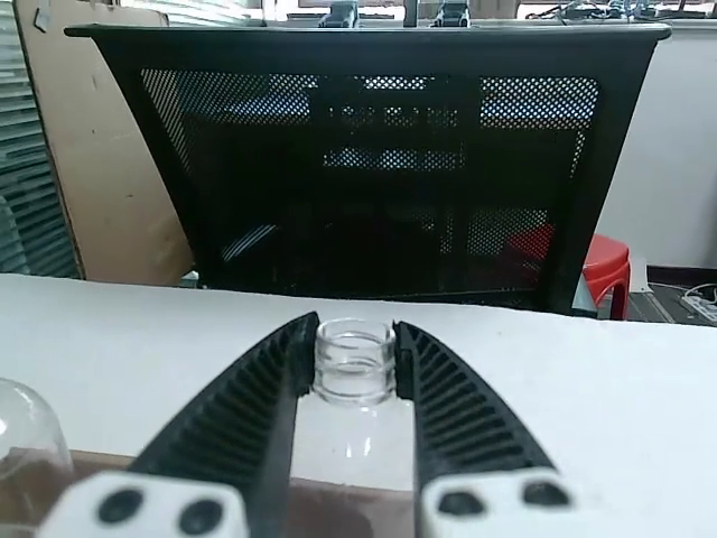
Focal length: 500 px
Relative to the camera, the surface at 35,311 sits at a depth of 393 mm.
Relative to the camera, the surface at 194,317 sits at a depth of 396 mm.
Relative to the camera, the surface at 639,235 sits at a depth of 2020 mm.
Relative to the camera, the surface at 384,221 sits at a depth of 610 mm.
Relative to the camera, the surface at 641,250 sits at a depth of 2038 mm.
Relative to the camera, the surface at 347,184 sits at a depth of 593 mm.
